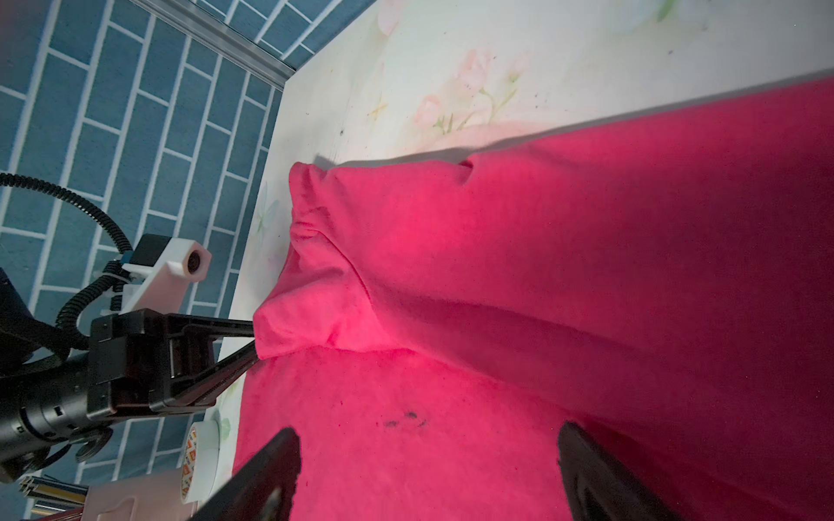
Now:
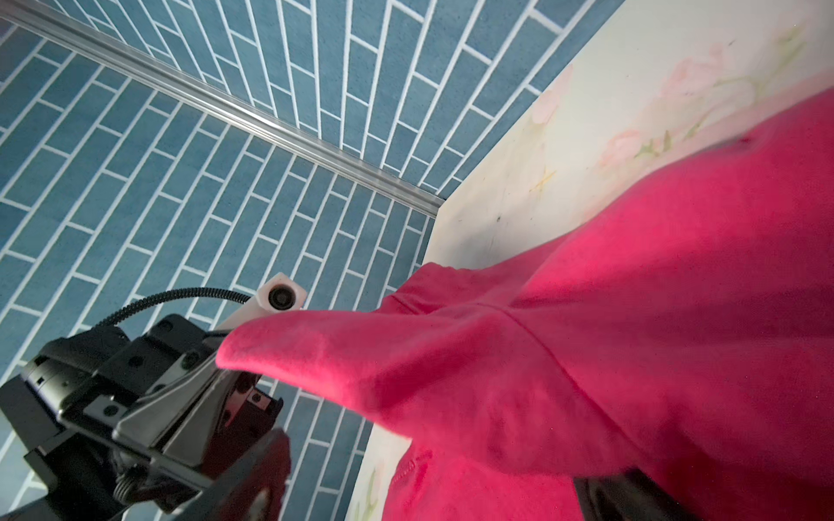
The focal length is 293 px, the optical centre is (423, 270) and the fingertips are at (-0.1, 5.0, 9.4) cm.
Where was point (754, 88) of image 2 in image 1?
[491, 110]
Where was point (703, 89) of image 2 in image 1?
[475, 89]
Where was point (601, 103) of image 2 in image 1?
[425, 50]
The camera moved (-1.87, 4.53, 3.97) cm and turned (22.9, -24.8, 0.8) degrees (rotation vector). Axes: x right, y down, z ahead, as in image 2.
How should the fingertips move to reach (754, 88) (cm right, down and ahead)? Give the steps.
Same point in image 1: (491, 110)
Lens distortion: small
Corrected for the turn = (491, 110) rotated by (-22.9, 24.8, -0.8) degrees = (628, 223)
Disparity in y = 223 − 88 = 135 px
Pixels from centre = 223 − 270 = -47 px
Depth = (focal length × move down − pixels from centre × move ahead) ÷ disparity = (293 × 4.53 − (-47) × 3.97) ÷ 135 = (1327.29 − (-186.59)) ÷ 135 = 1513.88 ÷ 135 = 11.2 cm
Right of the camera ≈ 12.7 cm
Down from the camera ≈ -6.5 cm
Offset = (right, down, depth) − fingertips = (12.7, -6.5, 11.2) − (-0.1, 5.0, 9.4) = (12.8, -11.5, 1.8) cm
Between the fingers? no
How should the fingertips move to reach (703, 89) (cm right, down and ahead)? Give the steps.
Same point in image 1: (475, 89)
Lens distortion: small
Corrected for the turn = (475, 89) rotated by (-22.9, 24.8, -0.8) degrees = (605, 207)
Disparity in y = 207 − 89 = 118 px
Pixels from centre = 207 − 270 = -63 px
Depth = (focal length × move down − pixels from centre × move ahead) ÷ disparity = (293 × 4.53 − (-63) × 3.97) ÷ 118 = (1327.29 − (-250.11)) ÷ 118 = 1577.4 ÷ 118 = 13.4 cm
Right of the camera ≈ 12.8 cm
Down from the camera ≈ -7.8 cm
Offset = (right, down, depth) − fingertips = (12.8, -7.8, 13.4) − (-0.1, 5.0, 9.4) = (12.9, -12.8, 4.0) cm
Between the fingers? no
